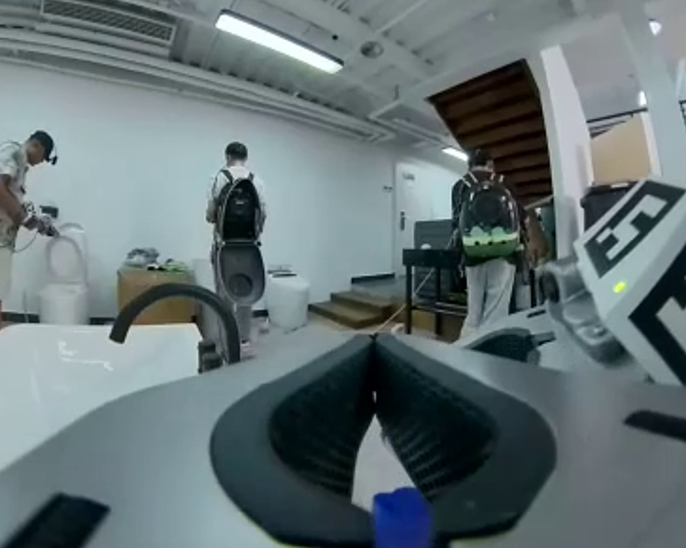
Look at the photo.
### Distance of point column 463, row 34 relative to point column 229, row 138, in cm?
280.8

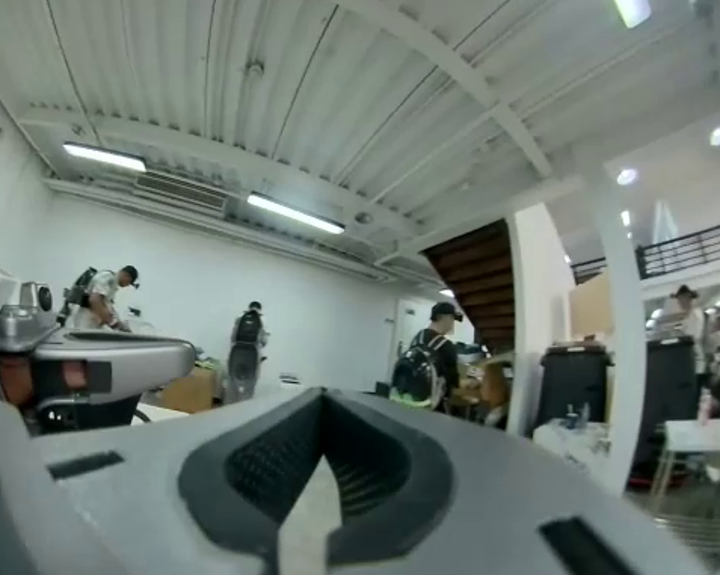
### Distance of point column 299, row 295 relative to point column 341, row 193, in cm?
191.5

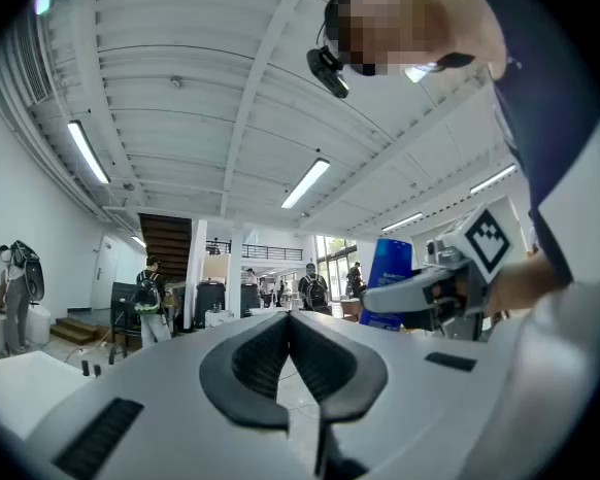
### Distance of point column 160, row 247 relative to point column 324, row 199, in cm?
427.7

